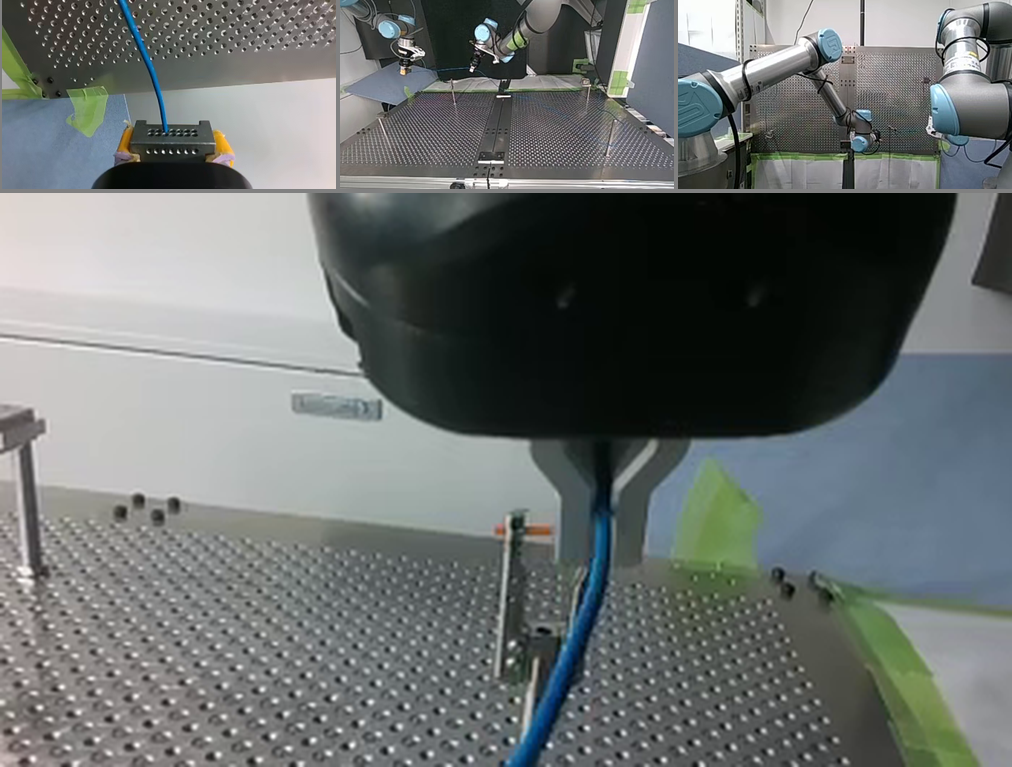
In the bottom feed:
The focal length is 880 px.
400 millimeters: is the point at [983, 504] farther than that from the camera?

yes

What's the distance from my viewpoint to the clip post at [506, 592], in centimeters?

30.3 centimeters

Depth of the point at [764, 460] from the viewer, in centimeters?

97.9 centimeters

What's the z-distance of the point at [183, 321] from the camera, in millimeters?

1313 millimeters

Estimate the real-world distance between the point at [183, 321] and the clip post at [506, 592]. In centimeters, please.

114.6 centimeters

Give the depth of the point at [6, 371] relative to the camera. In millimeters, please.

1207 millimeters

